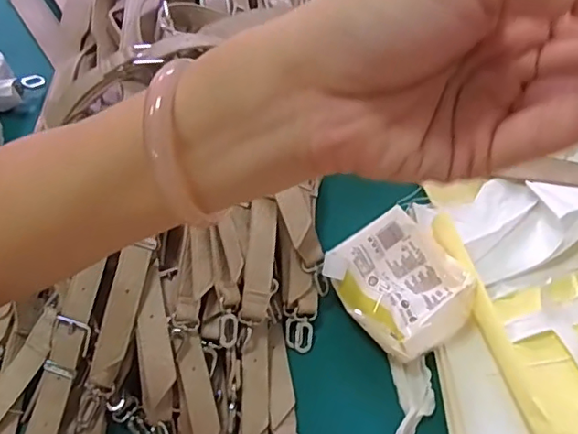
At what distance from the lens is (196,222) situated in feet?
0.713

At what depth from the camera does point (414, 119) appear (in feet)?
0.572

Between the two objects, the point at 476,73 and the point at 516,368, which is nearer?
the point at 476,73

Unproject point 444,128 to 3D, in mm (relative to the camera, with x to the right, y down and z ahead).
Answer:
(48, -27, 177)

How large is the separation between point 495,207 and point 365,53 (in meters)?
0.508

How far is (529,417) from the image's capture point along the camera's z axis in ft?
1.571

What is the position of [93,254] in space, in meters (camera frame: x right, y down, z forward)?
(-0.090, 0.017, 0.253)

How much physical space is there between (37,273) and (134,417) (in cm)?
27.2

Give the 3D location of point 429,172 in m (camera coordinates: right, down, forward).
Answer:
(0.044, -0.014, 0.177)

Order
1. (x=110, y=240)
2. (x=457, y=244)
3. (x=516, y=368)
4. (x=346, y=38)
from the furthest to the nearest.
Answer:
(x=457, y=244) > (x=516, y=368) > (x=110, y=240) > (x=346, y=38)

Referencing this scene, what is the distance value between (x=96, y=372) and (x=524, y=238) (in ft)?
1.445

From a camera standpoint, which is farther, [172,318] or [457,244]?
[457,244]

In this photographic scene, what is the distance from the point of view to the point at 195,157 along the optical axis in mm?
188

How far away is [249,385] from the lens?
499 mm

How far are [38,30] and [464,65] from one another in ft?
2.353

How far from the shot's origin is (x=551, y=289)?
566 millimetres

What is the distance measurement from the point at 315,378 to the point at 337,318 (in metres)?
0.062

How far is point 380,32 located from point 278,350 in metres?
0.420

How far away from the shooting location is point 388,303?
0.519 metres

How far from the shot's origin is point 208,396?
18.80 inches

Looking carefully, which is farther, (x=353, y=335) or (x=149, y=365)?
(x=353, y=335)

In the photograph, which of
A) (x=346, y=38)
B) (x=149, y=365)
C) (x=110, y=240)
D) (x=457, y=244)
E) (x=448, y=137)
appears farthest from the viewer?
(x=457, y=244)

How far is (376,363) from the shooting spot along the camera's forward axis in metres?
0.532
